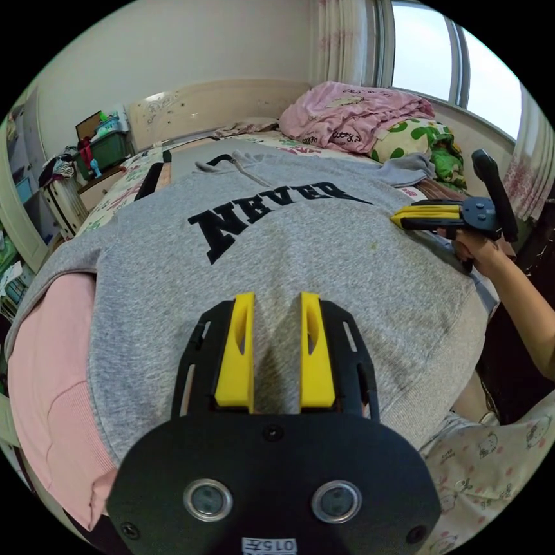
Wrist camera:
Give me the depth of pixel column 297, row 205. About 33.4 cm.
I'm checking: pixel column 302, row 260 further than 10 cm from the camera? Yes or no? yes
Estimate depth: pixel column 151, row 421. Depth: 10.7 cm.
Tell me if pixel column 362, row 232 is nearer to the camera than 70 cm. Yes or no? yes
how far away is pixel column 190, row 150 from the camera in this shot Depth: 98.8 cm.
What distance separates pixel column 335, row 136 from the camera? I'd say 82.5 cm.
